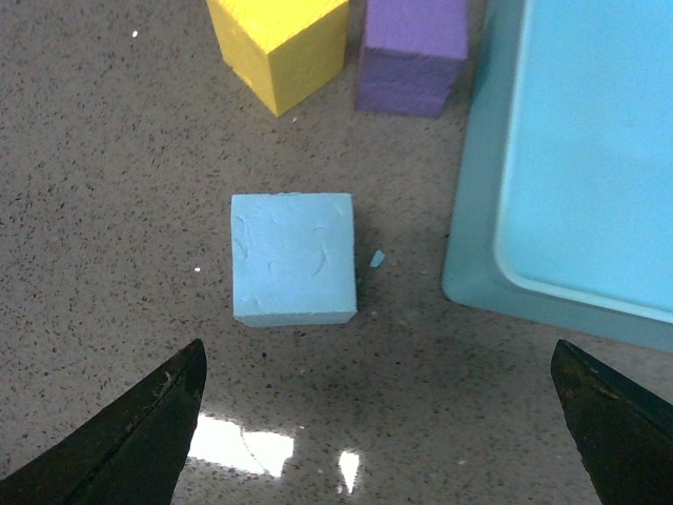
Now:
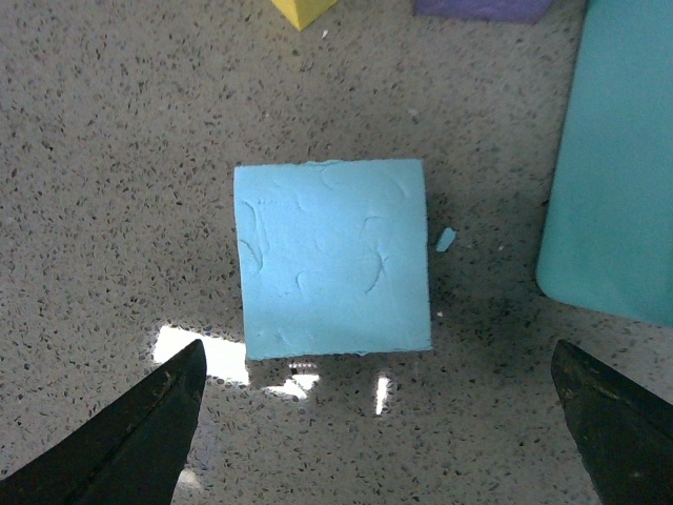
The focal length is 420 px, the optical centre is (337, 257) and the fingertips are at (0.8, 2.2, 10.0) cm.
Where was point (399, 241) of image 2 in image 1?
[336, 243]
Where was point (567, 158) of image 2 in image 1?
[459, 203]
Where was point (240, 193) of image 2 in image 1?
[234, 210]
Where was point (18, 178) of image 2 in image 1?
[65, 209]
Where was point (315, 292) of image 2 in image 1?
[281, 273]
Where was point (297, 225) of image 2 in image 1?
[270, 232]
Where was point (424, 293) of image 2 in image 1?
[351, 275]
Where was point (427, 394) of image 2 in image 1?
[364, 372]
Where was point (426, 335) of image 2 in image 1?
[353, 302]
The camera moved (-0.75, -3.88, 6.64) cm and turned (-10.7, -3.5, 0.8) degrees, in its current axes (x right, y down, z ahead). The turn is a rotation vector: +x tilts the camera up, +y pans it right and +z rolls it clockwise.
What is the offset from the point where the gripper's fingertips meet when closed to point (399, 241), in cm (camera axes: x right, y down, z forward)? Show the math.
Match in image 1: (336, 243)
Lens distortion: small
Corrected for the turn = (336, 243) rotated by (10.7, 3.5, -0.8) degrees = (361, 163)
Disparity in y = 163 - 241 = -78 px
Pixels from centre = 163 - 257 = -94 px
Depth = (focal length * move down - pixels from centre * move ahead) / disparity = (420 * (-3.88) - (-94) * 6.64) / (-78) = (-1629.6 - (-624.16)) / (-78) = -1005.44 / (-78) = 12.9 cm
Right of the camera = (x - centre x) * depth / focal length = (399 - 337) * 12.9 / 420 = 1.9 cm
Down from the camera = (y - centre y) * depth / focal length = (241 - 257) * 12.9 / 420 = -0.5 cm
Offset = (right, down, depth) - fingertips = (1.9, -0.5, 12.9) - (0.8, 2.2, 10.0) = (1.1, -2.7, 2.9) cm
Would closing now pinch that exact spot? no
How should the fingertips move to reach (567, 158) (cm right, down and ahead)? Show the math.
Match in image 1: (459, 203)
Lens distortion: small
Corrected for the turn = (459, 203) rotated by (10.7, 3.5, -0.8) degrees = (492, 116)
Disparity in x = 492 - 567 = -75 px
Pixels from centre = 492 - 337 = 155 px
Depth = (focal length * move right - pixels from centre * move ahead) / disparity = (420 * (-0.75) - 155 * 6.64) / (-75) = (-315 - 1029.2) / (-75) = -1344.2 / (-75) = 17.9 cm
Right of the camera = (x - centre x) * depth / focal length = (567 - 337) * 17.9 / 420 = 9.8 cm
Down from the camera = (y - centre y) * depth / focal length = (158 - 257) * 17.9 / 420 = -4.2 cm
Offset = (right, down, depth) - fingertips = (9.8, -4.2, 17.9) - (0.8, 2.2, 10.0) = (9.0, -6.4, 7.9) cm
Would closing now pinch that exact spot? no
